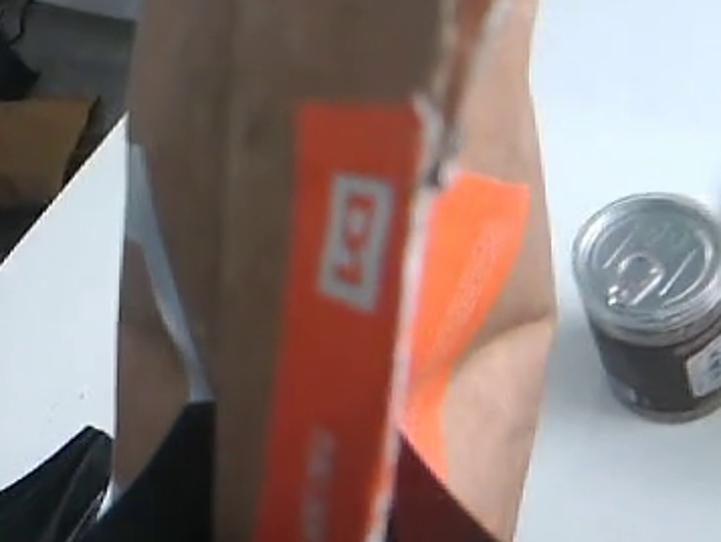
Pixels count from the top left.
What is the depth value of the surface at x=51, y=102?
Its depth is about 104.6 in.

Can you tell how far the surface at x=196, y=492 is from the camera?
Depth: 3.6 in.

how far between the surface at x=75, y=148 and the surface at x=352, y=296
I get 101.9 in.

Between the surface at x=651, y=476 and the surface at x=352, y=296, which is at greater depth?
Farther: the surface at x=651, y=476

